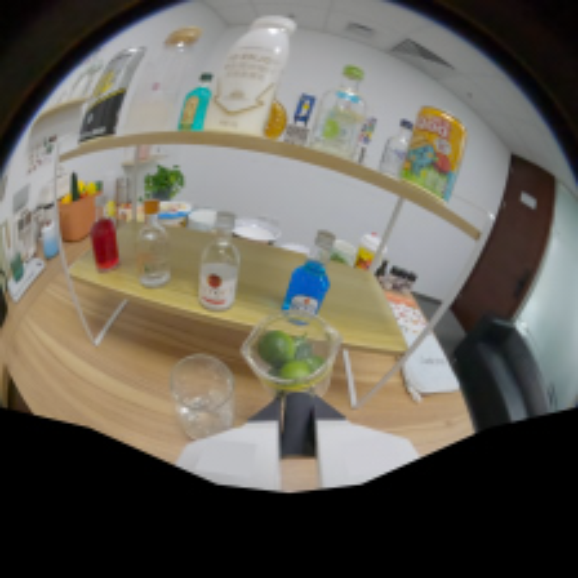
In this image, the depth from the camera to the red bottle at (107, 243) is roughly 201 millimeters.
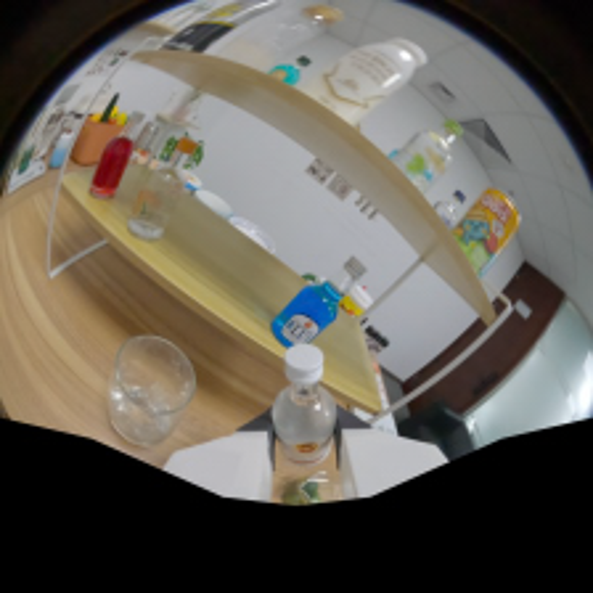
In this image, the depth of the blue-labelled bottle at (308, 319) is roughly 194 millimeters.
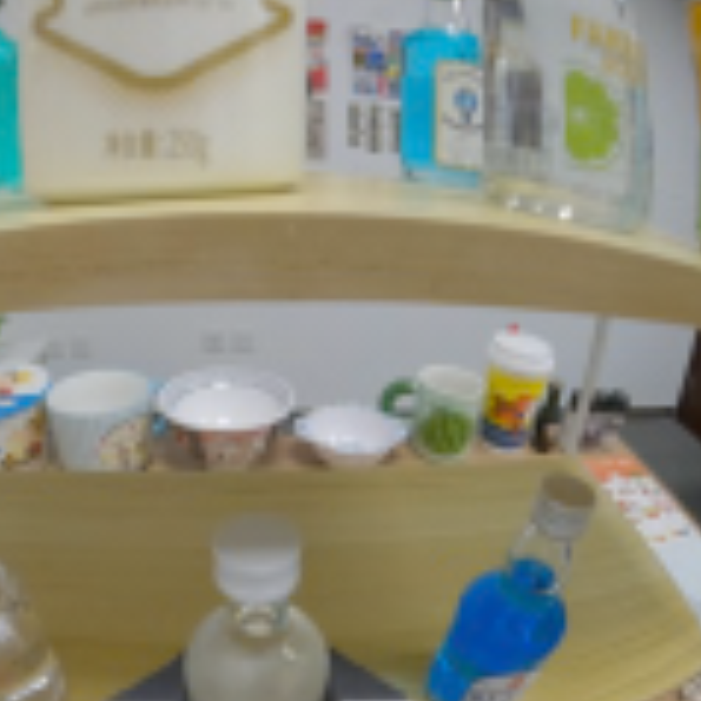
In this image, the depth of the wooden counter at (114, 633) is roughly 171 millimeters.
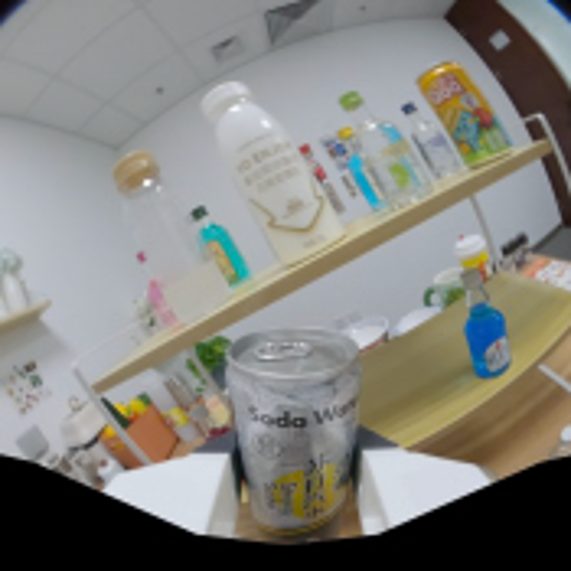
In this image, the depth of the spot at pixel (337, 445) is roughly 91 millimeters.
